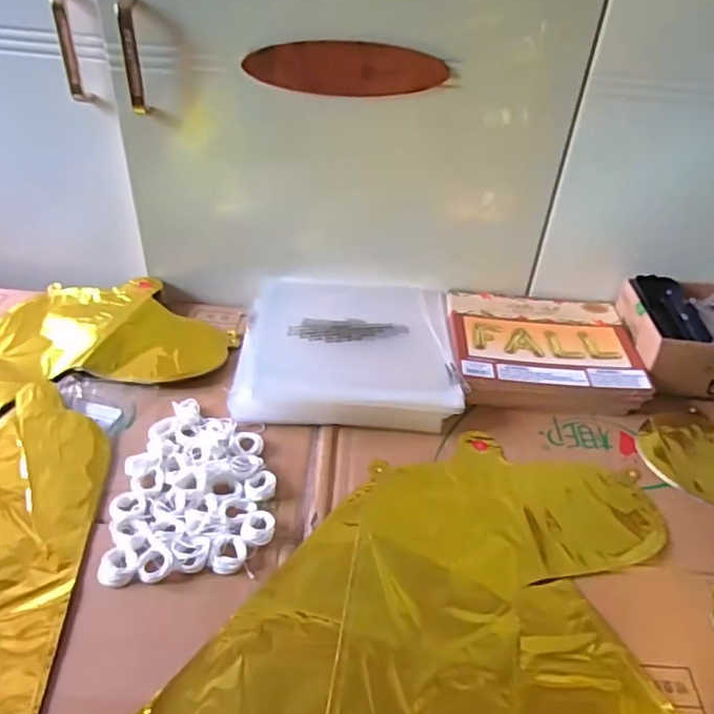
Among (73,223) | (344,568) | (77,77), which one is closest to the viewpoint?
(344,568)

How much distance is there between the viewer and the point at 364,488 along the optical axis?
54.8 centimetres

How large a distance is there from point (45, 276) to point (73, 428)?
0.384 meters

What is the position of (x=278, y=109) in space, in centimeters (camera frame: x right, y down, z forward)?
(-9.4, -29.3, 73.9)

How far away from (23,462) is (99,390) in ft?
0.357

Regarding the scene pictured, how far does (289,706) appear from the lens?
40.7 centimetres

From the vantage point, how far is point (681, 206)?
68.0cm

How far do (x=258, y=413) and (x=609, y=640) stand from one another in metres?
0.343

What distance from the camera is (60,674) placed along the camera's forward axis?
41.4 cm

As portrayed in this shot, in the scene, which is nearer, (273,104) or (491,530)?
(491,530)

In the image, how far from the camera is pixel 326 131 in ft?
2.538

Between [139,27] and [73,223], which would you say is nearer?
[139,27]

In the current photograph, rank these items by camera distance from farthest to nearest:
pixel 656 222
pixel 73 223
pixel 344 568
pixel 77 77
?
pixel 73 223 > pixel 656 222 > pixel 77 77 > pixel 344 568

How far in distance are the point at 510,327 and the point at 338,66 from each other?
0.328 meters

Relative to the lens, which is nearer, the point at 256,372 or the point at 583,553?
the point at 583,553

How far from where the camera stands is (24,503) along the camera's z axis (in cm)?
51.0

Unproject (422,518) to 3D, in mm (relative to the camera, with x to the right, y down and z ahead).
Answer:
(54, 135, 519)

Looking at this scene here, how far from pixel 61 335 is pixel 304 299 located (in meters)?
0.271

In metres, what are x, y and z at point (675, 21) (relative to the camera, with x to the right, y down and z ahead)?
(0.368, -0.388, 0.726)

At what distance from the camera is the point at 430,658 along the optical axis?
1.415 feet

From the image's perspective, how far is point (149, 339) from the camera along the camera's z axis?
2.287ft

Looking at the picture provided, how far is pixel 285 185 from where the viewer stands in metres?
0.758

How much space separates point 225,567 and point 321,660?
10.2 centimetres
